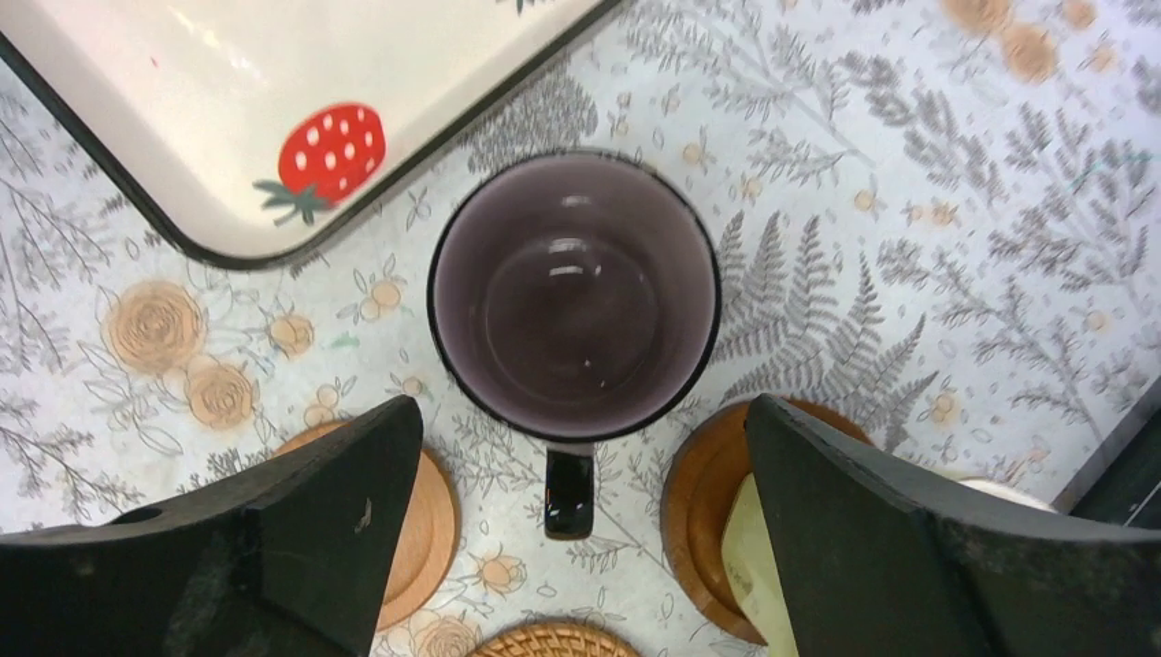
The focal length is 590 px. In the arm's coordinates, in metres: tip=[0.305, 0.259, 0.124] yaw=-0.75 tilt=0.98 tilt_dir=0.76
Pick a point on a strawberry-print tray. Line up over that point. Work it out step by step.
Strawberry-print tray: at (255, 110)
Spot straight below the gripper: (565, 403)
Error right in the image ≈ -0.138 m
Error up in the image ≈ 0.129 m
Image right, in the arm's axes = (cos(yaw), sin(yaw)) = (cos(-0.75), sin(-0.75)) = (0.732, -0.682)
Image up, in the arm's axes = (-sin(yaw), cos(yaw)) = (0.682, 0.732)
Move = error right × image right + error up × image up = -0.138 × (0.732, -0.682) + 0.129 × (0.682, 0.732) = (-0.013, 0.189) m
New position = tip + move = (0.305, 0.259) + (-0.013, 0.189) = (0.292, 0.448) m
Distance to move = √((-0.013)² + 0.189²) = 0.189 m
Lined up before the move (within 0.02 m)? 0.189 ≥ 0.02, so no
